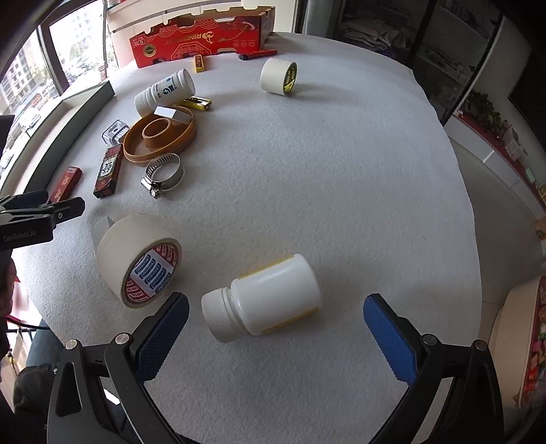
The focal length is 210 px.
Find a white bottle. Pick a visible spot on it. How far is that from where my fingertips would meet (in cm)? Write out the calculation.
Where the fingertips would meet: at (277, 291), depth ≈ 12.9 cm
White bottle: at (270, 301), depth ≈ 10.2 cm
Ahead = object depth - fingertip depth = 10.2 - 12.9 = -2.7 cm
Right of the fingertips ≈ -0.4 cm
Down from the fingertips ≈ -0.3 cm
Straight-line distance = √(ahead² + right² + down²) = √((-2.7)² + (-0.4)² + (-0.3)²) = 2.7 cm
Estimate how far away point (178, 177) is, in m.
0.16
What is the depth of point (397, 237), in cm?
15.9
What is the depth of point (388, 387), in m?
0.11
